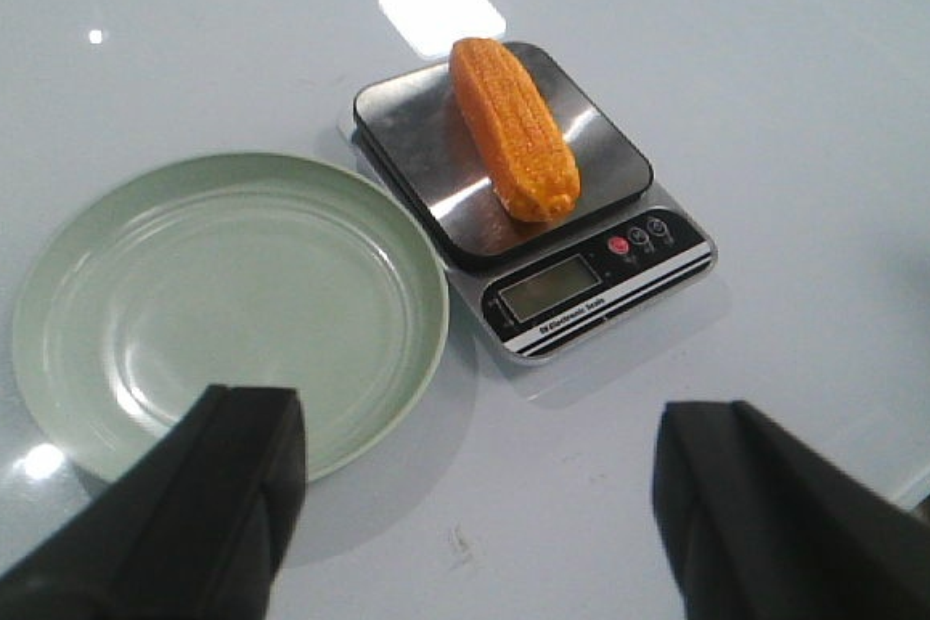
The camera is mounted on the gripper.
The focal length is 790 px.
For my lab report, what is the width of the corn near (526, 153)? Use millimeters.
Roughly 43 millimeters.
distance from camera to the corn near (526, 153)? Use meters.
Depth: 0.40 meters.
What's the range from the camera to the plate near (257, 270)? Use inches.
16 inches from the camera.
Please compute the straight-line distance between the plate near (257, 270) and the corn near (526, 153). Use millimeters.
They're about 154 millimeters apart.
